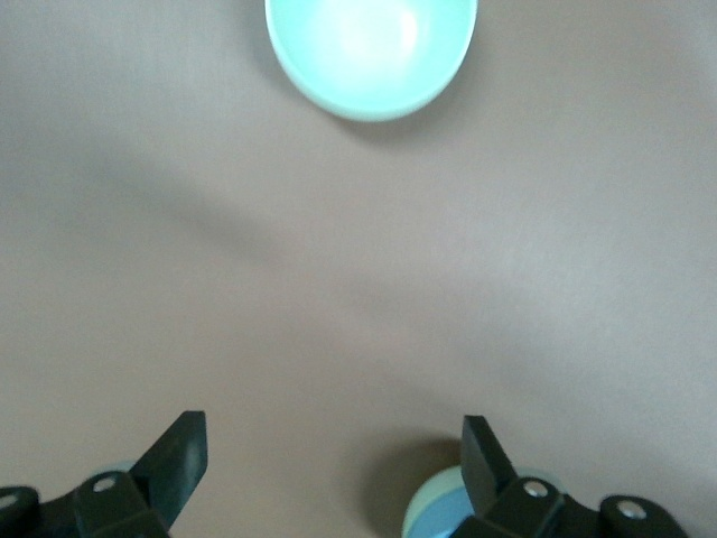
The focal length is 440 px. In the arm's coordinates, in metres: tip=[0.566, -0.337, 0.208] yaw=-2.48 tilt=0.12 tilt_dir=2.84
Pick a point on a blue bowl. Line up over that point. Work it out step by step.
Blue bowl: pixel (372, 61)
Going straight down, the gripper lands at: (333, 301)
Error right in the image ≈ 0.034 m
Error up in the image ≈ 0.187 m
Image right, in the arm's axes = (cos(yaw), sin(yaw)) = (cos(-2.48), sin(-2.48)) = (-0.789, -0.614)
Image up, in the arm's axes = (-sin(yaw), cos(yaw)) = (0.614, -0.789)
Move = error right × image right + error up × image up = 0.034 × (-0.789, -0.614) + 0.187 × (0.614, -0.789) = (0.088, -0.168) m
Target = tip + move = (0.566, -0.337) + (0.088, -0.168) = (0.654, -0.505) m
Length of the move = √(0.088² + (-0.168)²) = 0.190 m
Lined up before moving (within 0.02 m)? 0.190 ≥ 0.02, so no
